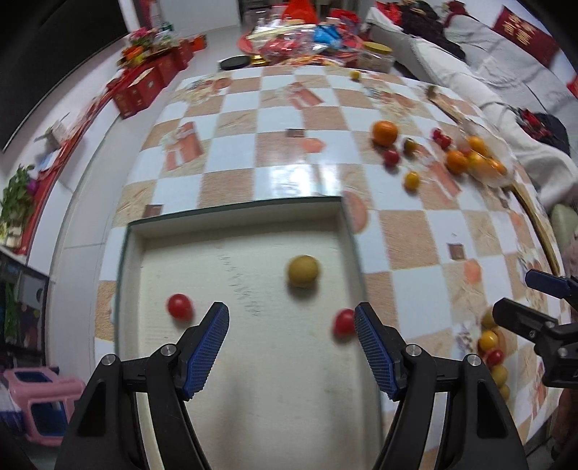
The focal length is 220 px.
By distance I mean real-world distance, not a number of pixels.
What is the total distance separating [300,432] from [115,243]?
27.2cm

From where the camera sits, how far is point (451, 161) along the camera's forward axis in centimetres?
23.2

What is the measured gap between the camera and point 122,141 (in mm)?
1122

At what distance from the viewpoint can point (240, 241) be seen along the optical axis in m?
0.202

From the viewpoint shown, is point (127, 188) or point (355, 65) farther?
point (355, 65)

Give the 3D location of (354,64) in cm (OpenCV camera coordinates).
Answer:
(24.0, -69.8, 61.4)

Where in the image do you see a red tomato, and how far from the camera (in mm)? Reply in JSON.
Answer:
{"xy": [180, 306], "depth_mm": 161}

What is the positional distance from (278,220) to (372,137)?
0.175 meters

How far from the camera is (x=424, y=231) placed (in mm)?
210

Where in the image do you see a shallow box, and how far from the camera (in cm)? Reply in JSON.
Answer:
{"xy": [235, 221], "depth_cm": 19.9}

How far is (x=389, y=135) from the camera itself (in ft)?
0.776

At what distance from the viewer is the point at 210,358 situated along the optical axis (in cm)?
8.6

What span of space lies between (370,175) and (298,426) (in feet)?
0.868

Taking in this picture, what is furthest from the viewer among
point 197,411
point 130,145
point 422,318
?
point 130,145

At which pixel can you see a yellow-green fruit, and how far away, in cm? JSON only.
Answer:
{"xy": [303, 270], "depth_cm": 16.9}

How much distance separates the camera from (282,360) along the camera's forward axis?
162 millimetres

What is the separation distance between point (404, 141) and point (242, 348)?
30.2 centimetres

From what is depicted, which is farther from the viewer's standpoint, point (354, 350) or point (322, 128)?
point (322, 128)

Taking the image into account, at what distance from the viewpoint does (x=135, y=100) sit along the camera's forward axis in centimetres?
117.5

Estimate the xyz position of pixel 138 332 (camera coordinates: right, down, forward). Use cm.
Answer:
(-14.8, 8.2, 16.7)
